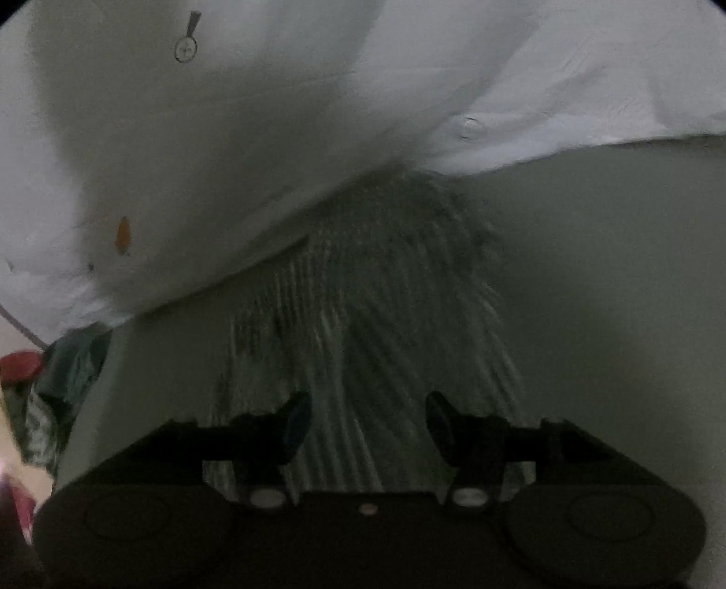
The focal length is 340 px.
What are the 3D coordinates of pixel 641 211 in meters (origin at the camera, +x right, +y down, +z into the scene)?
(0.254, -0.081, 0.232)

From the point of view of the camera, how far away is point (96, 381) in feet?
1.55

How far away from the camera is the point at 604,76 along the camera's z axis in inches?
9.23

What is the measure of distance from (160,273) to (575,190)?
528 mm

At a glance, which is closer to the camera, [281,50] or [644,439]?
[644,439]

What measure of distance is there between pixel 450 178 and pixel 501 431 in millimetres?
321

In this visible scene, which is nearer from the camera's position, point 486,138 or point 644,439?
point 644,439

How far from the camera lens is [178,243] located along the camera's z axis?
393 mm

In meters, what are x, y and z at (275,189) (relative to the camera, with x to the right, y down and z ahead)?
(-0.094, -0.114, 0.351)

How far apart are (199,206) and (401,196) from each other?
0.23m

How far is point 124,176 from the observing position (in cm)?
30.9

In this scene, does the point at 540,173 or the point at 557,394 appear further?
the point at 540,173

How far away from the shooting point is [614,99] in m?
0.25

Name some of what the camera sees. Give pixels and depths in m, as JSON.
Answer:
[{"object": "large white sheet", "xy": [271, 108], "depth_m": 0.278}]

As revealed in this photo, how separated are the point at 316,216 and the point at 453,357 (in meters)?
0.24

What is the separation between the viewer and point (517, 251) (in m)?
0.27

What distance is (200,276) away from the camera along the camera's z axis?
45.1 cm

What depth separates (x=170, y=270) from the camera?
434mm
